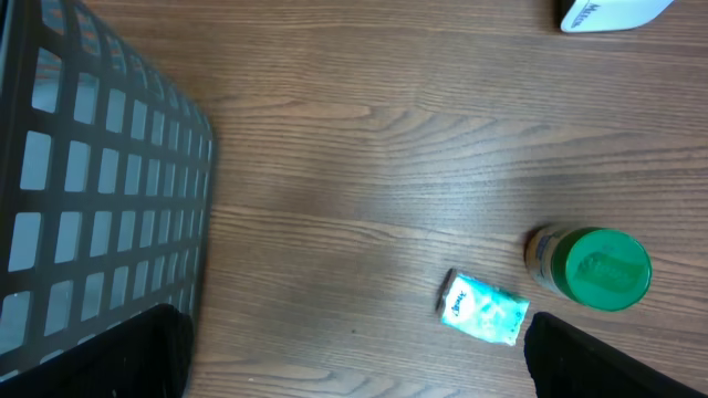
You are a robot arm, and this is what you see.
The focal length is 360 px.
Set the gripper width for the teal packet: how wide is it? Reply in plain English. The true width of the teal packet is 4.9 cm.
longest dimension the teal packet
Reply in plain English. The estimated length of the teal packet is 7.8 cm.
